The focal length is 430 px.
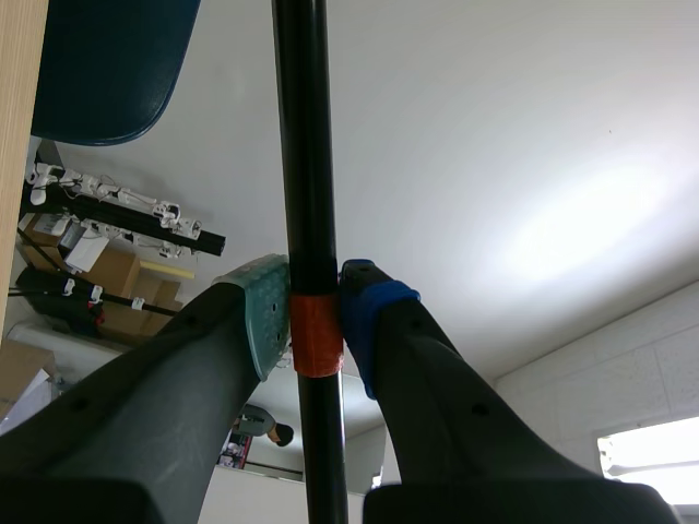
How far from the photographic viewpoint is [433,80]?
3.721 ft

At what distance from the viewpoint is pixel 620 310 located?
71.84 inches

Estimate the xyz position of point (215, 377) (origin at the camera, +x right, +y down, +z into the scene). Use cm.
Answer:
(-2.8, 2.3, 8.5)

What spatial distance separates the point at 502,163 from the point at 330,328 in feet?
4.321

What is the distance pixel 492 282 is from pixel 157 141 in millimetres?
1388

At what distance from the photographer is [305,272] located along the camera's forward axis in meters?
0.113

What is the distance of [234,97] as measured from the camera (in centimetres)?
124.4

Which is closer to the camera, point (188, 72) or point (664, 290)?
point (188, 72)

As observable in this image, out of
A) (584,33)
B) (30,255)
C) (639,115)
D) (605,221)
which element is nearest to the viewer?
(584,33)

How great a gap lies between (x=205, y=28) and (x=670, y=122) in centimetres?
125.4

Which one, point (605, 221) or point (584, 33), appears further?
point (605, 221)

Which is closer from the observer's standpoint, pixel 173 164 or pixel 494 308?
pixel 173 164

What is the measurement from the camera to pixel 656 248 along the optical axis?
149.5cm

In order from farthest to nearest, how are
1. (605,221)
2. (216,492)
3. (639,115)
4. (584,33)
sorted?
1. (216,492)
2. (605,221)
3. (639,115)
4. (584,33)

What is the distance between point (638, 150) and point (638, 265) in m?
0.560

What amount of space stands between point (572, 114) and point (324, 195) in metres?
1.262

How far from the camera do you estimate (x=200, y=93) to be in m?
1.245

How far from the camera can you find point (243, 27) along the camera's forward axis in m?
1.081

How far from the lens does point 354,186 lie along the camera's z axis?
1.469 meters

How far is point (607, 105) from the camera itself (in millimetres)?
1120

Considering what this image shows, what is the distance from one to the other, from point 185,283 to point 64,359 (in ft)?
2.009

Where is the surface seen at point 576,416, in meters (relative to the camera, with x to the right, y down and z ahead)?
(1.003, 0.717, 1.933)

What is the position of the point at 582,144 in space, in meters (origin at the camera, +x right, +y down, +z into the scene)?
(0.652, -0.332, 1.221)
